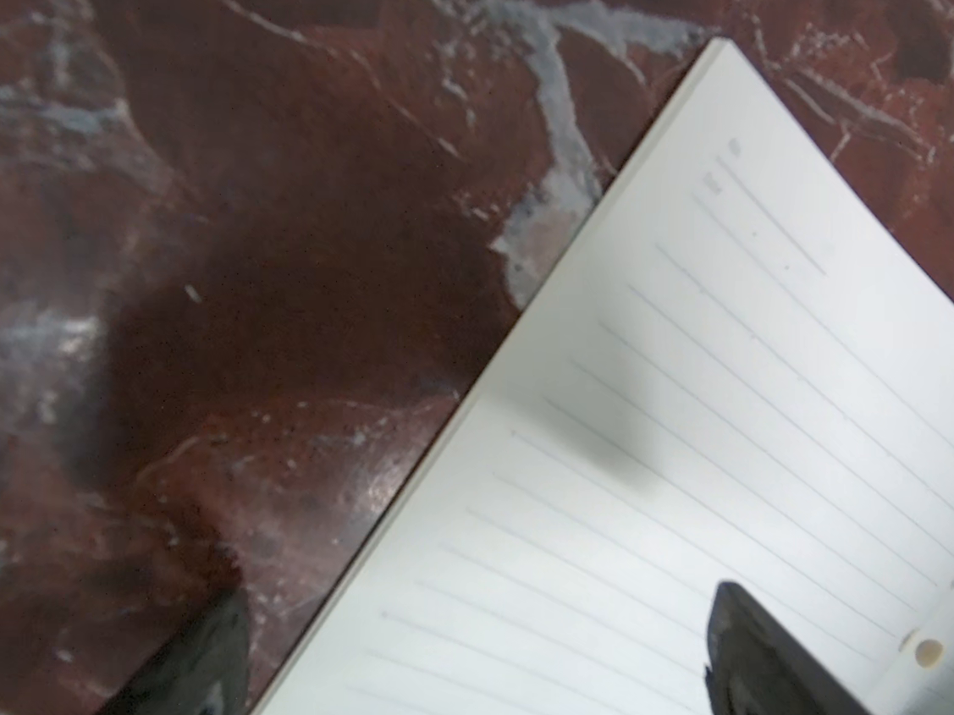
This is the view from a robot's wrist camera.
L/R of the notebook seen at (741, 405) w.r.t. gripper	right
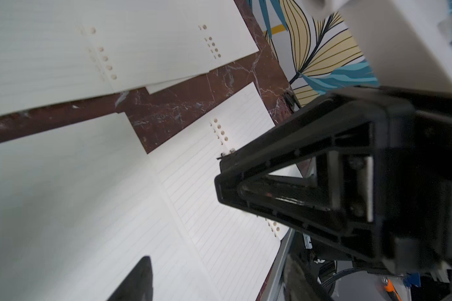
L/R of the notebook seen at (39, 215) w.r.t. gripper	left
